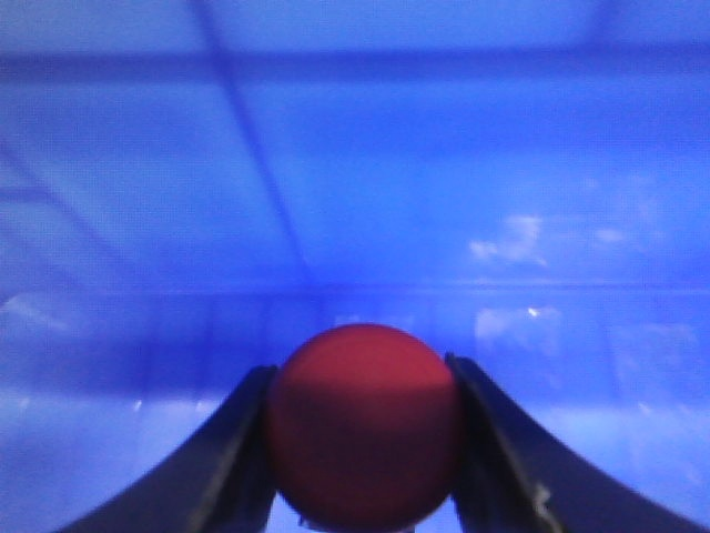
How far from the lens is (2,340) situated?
8.44 inches

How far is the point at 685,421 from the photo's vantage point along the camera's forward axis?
19.0 centimetres

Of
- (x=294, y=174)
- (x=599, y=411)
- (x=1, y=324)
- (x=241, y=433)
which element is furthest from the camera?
(x=1, y=324)

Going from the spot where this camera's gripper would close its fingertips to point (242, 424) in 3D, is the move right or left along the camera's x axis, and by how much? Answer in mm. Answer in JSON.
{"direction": "left", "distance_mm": 19}

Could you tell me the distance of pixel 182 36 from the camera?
0.326ft

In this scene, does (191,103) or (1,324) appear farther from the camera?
(1,324)

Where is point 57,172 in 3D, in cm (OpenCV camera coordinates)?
(-7.7, -2.1, 14.1)

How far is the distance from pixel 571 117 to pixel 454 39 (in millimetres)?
34

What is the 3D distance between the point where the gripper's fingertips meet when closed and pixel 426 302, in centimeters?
9.6

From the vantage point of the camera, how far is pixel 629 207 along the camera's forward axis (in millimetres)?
148

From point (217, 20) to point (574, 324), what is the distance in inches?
6.54

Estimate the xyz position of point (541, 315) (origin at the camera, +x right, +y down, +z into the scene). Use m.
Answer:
(0.069, 0.023, 0.207)

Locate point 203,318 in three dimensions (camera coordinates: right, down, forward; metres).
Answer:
(-0.061, 0.025, 0.215)

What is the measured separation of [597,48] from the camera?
0.326ft

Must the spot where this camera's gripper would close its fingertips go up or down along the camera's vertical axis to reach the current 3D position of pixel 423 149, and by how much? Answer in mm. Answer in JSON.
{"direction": "up", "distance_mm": 56}

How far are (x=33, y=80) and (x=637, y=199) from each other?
145 millimetres

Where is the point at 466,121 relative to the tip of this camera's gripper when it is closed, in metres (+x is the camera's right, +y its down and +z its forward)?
(0.022, -0.061, 0.000)

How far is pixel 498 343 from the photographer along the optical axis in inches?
8.05

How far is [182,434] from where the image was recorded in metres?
0.20

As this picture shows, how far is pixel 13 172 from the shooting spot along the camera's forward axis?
14.1 centimetres

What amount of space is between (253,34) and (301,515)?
83 mm

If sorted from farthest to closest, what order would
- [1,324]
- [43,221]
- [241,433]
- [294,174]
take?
[1,324] > [43,221] > [294,174] > [241,433]

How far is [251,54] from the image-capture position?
103 millimetres

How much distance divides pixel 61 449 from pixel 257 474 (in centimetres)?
14.4

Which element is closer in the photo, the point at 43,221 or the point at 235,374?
the point at 43,221

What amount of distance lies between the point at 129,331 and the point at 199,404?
42mm

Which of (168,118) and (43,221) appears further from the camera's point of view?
(43,221)
